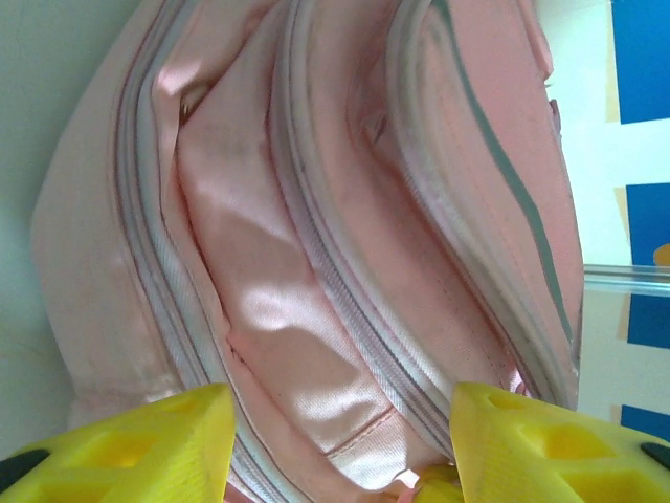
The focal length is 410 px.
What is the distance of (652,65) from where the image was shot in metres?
0.429

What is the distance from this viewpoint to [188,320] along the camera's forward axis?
4.92 inches

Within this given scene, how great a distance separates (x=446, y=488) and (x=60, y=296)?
0.154 metres

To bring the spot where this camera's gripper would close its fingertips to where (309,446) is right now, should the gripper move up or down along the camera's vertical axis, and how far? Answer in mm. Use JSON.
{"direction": "down", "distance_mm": 34}

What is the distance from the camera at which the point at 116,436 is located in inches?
2.81

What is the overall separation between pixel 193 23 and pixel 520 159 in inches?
5.19

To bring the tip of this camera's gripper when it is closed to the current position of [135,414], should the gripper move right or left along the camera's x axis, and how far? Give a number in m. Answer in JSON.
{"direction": "left", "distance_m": 0.039}

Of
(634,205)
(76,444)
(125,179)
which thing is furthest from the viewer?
(634,205)

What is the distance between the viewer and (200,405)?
0.262 ft

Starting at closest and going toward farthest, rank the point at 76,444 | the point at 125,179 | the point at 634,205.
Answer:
the point at 76,444 → the point at 125,179 → the point at 634,205

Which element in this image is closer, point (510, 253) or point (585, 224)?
point (510, 253)

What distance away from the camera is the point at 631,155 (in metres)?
0.542

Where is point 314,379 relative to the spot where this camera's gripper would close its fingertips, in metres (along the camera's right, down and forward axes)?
(-0.009, 0.008, 0.044)

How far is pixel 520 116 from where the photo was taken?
177 millimetres

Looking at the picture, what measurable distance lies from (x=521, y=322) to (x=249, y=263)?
9.1 cm

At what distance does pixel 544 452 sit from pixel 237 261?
9.6 centimetres

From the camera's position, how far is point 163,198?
0.123 meters

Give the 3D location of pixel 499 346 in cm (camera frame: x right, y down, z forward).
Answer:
(5.7, 3.3, 14.3)

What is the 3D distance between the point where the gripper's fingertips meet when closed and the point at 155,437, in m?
0.040

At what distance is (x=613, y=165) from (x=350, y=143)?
0.587m

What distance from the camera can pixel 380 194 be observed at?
0.131m

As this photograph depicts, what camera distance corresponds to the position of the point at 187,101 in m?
0.133

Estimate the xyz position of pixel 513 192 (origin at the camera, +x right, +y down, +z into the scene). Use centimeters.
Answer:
(6.8, -2.2, 15.6)

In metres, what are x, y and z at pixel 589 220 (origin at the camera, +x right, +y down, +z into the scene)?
(0.430, -0.051, 0.690)

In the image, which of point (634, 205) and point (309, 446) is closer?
point (309, 446)

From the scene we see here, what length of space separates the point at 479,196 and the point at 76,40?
0.521 feet

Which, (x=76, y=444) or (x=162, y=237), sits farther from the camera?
(x=162, y=237)
